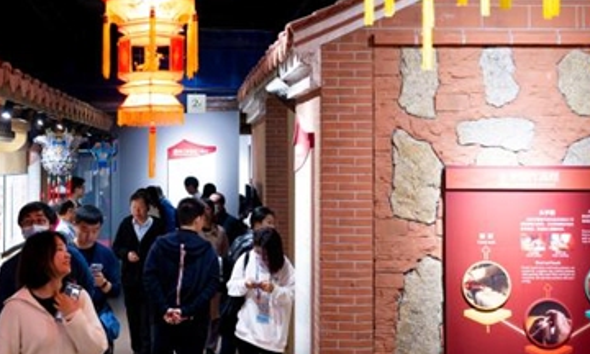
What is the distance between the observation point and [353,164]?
634 cm

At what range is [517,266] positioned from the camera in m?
6.35

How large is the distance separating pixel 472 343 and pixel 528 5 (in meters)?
2.30

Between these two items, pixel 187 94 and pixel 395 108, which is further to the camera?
pixel 187 94

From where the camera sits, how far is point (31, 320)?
16.5ft

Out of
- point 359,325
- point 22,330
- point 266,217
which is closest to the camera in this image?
point 22,330

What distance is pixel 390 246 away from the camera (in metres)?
6.36

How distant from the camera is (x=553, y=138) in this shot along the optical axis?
644 cm

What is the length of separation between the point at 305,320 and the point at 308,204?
0.92 meters

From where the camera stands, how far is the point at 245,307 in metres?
8.22

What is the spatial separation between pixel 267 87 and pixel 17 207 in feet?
20.0

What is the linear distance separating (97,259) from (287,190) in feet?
15.4

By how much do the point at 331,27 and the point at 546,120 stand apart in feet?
5.15

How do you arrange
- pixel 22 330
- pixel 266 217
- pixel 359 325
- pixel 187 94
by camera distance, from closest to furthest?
pixel 22 330 → pixel 359 325 → pixel 266 217 → pixel 187 94

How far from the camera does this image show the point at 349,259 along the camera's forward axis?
249 inches

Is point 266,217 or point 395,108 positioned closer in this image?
point 395,108

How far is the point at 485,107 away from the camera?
6420mm

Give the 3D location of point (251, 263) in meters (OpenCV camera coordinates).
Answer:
(-0.39, 0.76, 8.23)

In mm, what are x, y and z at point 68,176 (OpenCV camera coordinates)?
(-3621, -14, 14646)

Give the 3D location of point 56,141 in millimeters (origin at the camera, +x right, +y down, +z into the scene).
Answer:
(-3345, -496, 12878)

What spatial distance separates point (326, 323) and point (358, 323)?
208 mm

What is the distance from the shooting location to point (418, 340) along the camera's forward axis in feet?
20.8
